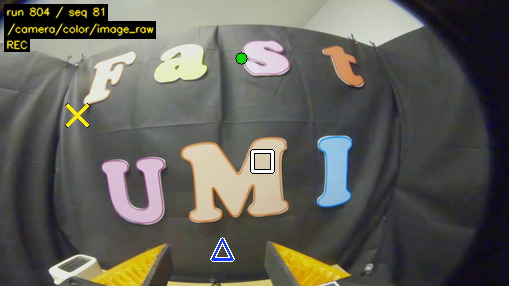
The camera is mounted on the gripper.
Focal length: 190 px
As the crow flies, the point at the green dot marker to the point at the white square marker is 51.4 centimeters.
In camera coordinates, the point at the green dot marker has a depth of 74.7 centimeters.
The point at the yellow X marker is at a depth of 63.2 centimeters.
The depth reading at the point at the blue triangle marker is 58.0 centimeters.
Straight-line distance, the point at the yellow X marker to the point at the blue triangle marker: 102.4 centimeters.
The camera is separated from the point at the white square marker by 64.2 centimeters.
